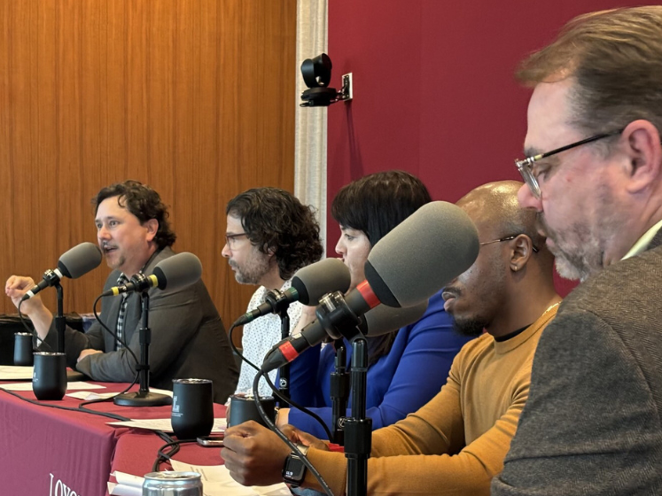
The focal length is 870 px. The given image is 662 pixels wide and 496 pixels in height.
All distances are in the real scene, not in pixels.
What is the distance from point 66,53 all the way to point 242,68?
1.12 meters

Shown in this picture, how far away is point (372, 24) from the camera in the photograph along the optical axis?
4.52m

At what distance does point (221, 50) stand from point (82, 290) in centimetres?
181

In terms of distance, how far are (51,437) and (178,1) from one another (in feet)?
13.5

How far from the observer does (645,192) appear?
2.99 ft

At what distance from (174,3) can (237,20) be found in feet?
1.41

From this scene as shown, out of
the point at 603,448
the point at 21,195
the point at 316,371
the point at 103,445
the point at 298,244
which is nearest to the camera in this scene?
the point at 603,448

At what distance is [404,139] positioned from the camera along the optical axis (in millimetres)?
4127

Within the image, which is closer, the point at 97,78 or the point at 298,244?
the point at 298,244

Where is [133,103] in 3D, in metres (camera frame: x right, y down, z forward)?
(-1.27, -0.93, 5.60)

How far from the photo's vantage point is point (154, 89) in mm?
5653

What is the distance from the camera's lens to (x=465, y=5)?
11.5ft

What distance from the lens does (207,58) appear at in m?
5.76

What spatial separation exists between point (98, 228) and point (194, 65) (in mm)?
2311

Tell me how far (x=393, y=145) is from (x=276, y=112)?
6.15 feet

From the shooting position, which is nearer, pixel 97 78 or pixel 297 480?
pixel 297 480

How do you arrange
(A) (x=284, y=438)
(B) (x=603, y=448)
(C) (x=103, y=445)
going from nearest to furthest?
(B) (x=603, y=448), (A) (x=284, y=438), (C) (x=103, y=445)

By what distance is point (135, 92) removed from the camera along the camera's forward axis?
5.61 m

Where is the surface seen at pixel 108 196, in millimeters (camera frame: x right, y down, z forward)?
(-957, -223, 3767)

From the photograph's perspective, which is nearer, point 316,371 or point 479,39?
point 316,371

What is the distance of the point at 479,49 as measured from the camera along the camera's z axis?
3.40m

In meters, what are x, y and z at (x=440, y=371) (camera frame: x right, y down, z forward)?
(0.24, 0.27, 1.90)

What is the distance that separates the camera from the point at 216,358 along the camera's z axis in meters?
3.12
